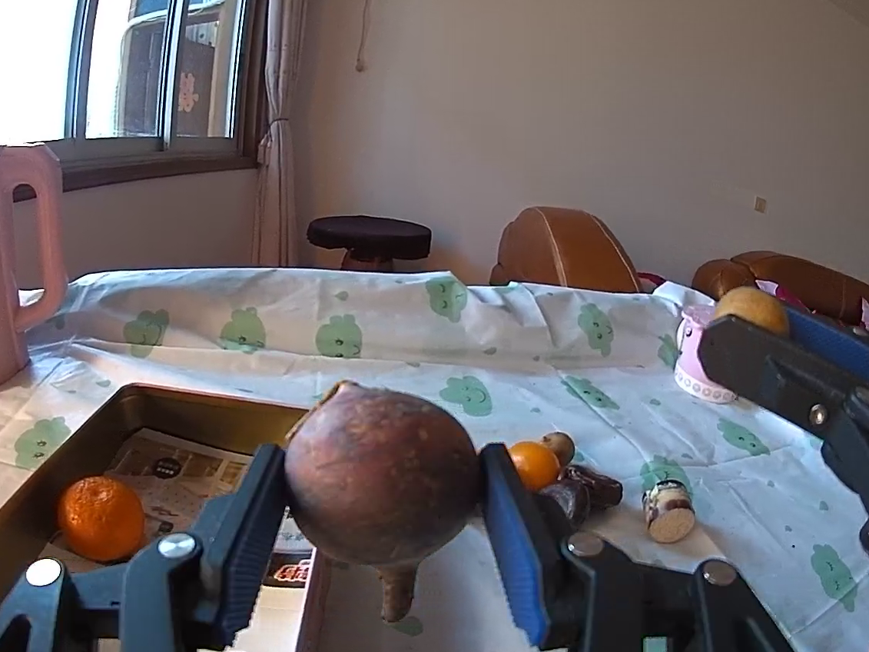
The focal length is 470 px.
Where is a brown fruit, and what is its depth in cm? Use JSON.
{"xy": [380, 475], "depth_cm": 9.5}
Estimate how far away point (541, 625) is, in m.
0.063
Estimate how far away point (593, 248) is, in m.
1.370
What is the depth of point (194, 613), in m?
0.064
